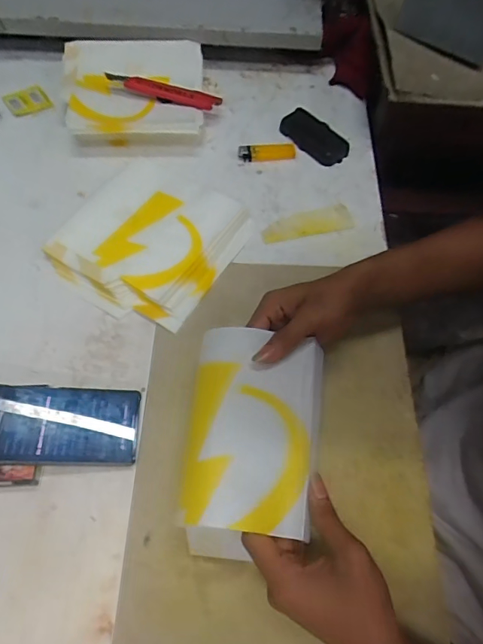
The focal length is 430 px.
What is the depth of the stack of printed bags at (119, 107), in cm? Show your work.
Endpoints: (62, 89), (202, 89)
True size: about 20.5 cm
Apparent size = 202 - 62 = 140 px
Distance from the camera = focal length * true size / apparent size = 430 * 20.5 / 140 = 63.0 cm
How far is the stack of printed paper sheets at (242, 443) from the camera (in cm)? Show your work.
Endpoints: (261, 329), (240, 560)
True size: about 19.9 cm
Apparent size = sqrt((261 - 240)^2 + (560 - 329)^2) = 232 px
Distance from the camera = focal length * true size / apparent size = 430 * 19.9 / 232 = 36.9 cm
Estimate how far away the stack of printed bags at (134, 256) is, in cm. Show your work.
Endpoints: (197, 184), (102, 306)
True size: about 19.4 cm
Apparent size = sqrt((197 - 102)^2 + (306 - 184)^2) = 155 px
Distance from the camera = focal length * true size / apparent size = 430 * 19.4 / 155 = 53.8 cm
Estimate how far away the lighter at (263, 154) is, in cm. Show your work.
Endpoints: (237, 154), (296, 151)
True size: about 8.5 cm
Apparent size = sqrt((296 - 237)^2 + (154 - 151)^2) = 59 px
Distance from the camera = focal length * true size / apparent size = 430 * 8.5 / 59 = 61.9 cm
